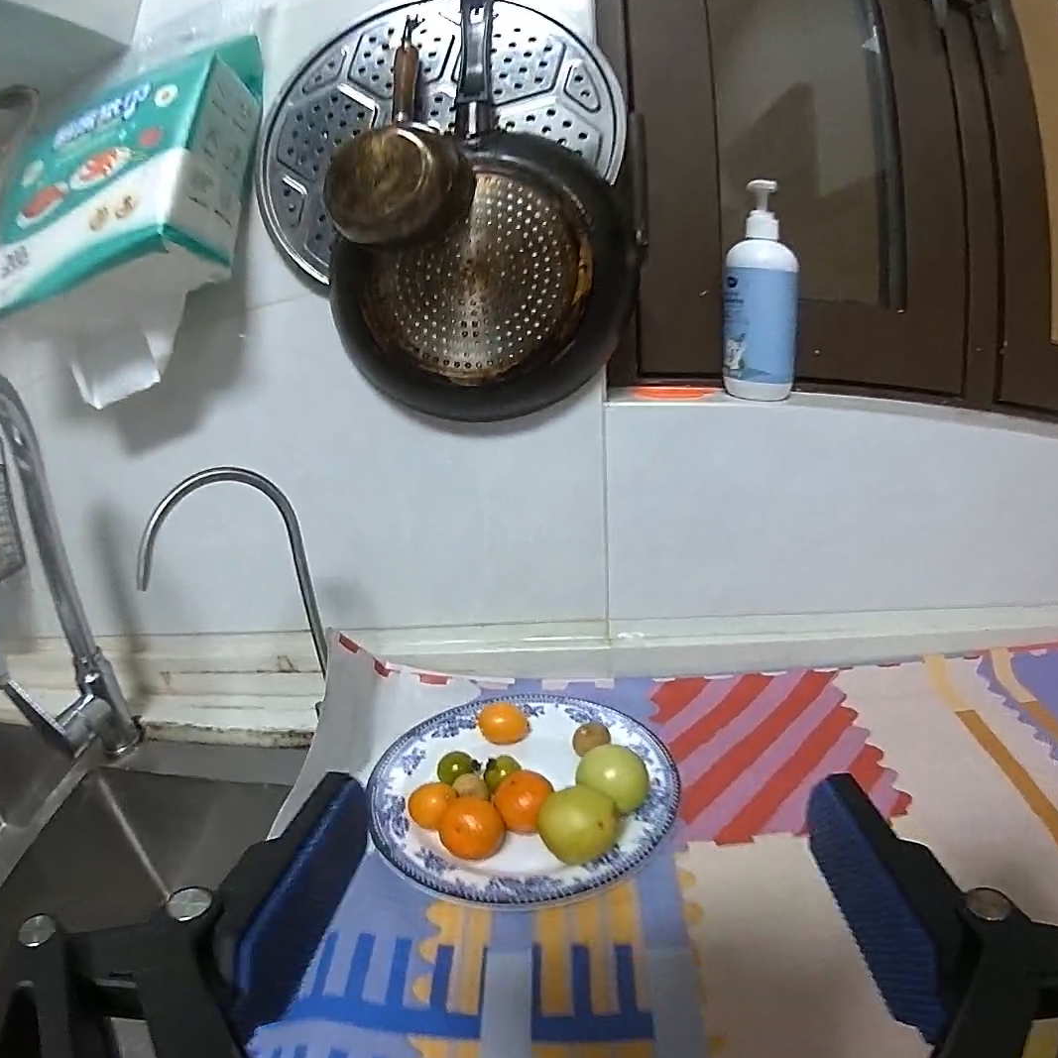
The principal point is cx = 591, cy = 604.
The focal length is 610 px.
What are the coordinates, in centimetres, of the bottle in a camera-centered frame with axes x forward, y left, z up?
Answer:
(40.4, -13.6, 26.8)
